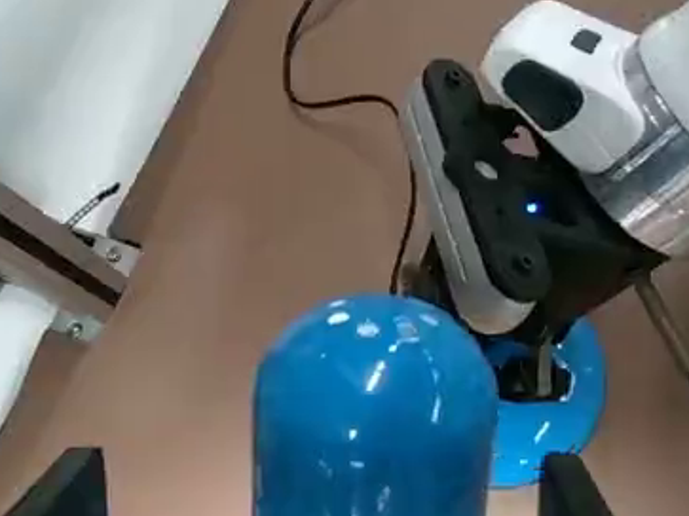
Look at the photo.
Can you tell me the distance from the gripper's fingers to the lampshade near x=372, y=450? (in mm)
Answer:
24 mm
